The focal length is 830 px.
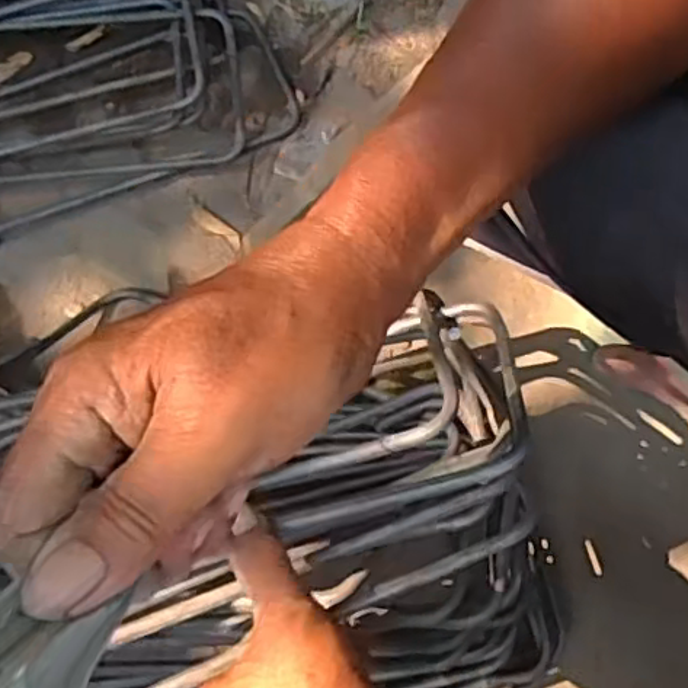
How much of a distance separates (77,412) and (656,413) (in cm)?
52.7

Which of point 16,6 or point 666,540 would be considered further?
point 16,6

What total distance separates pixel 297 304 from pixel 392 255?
0.125 feet

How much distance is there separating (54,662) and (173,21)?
626mm

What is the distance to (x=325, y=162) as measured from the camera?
24.05 inches

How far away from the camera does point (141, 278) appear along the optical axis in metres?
0.720

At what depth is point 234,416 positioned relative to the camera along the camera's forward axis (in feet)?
0.749

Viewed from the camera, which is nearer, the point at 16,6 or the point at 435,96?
the point at 435,96

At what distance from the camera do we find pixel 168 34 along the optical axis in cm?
77.2

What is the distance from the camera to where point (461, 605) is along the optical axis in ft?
1.578

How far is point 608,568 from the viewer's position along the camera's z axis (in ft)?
2.077

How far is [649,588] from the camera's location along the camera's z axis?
2.051ft

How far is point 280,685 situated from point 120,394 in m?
0.188

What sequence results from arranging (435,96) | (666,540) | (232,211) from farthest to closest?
1. (232,211)
2. (666,540)
3. (435,96)

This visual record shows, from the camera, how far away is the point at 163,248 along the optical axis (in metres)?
0.723

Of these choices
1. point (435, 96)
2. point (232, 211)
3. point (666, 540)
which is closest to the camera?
point (435, 96)

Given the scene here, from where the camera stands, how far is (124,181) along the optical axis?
2.388ft

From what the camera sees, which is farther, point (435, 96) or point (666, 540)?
point (666, 540)

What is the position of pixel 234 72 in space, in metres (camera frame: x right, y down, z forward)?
(-0.094, -0.243, 0.740)

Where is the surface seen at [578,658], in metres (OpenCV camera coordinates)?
(0.176, 0.232, 0.615)

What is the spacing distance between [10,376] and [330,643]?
416mm

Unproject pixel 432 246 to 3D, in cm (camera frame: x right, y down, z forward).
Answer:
(3.0, -3.3, 27.2)

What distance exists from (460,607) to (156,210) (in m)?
0.425
